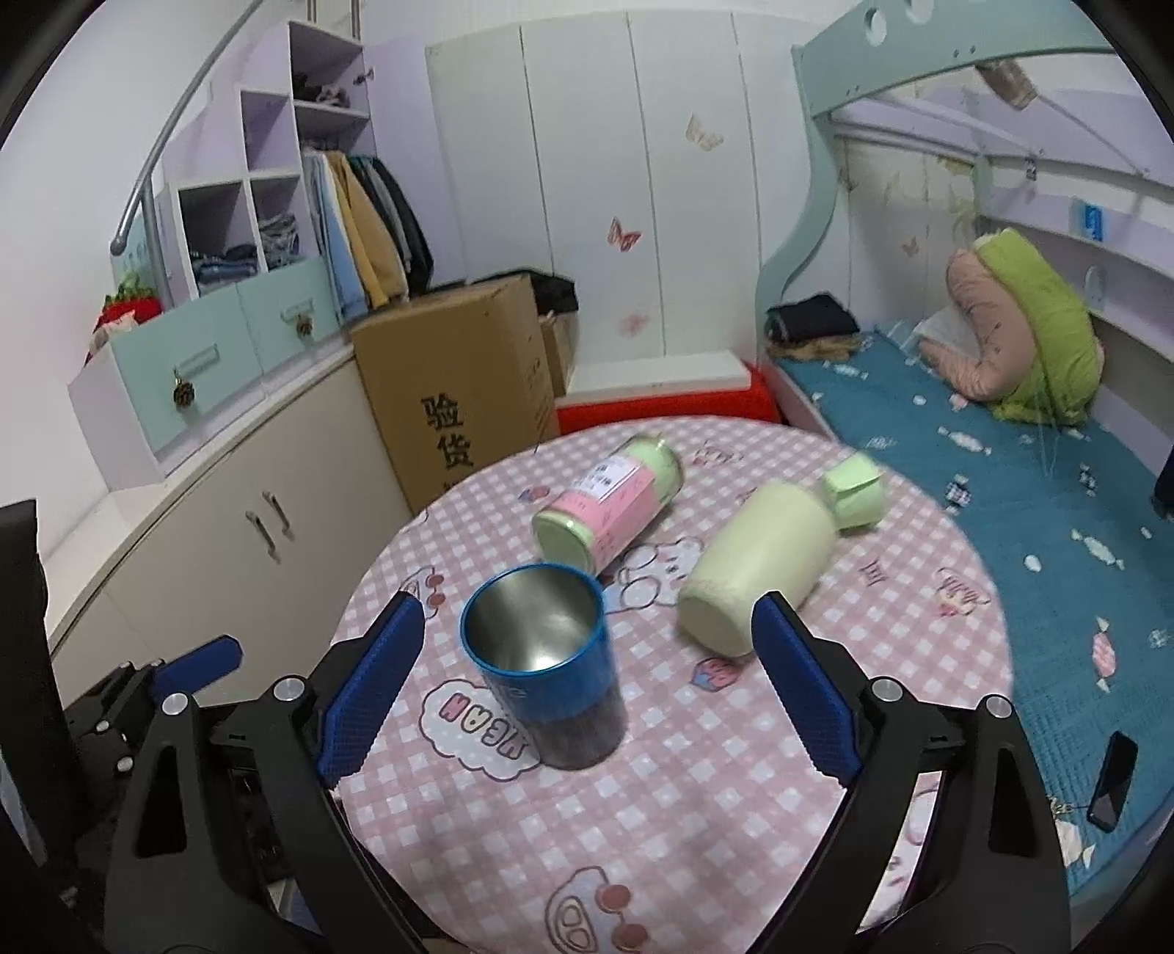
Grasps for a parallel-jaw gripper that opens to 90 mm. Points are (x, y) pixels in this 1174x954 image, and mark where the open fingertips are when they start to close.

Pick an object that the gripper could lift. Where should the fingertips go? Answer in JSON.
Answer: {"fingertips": [[466, 690], [630, 630]]}

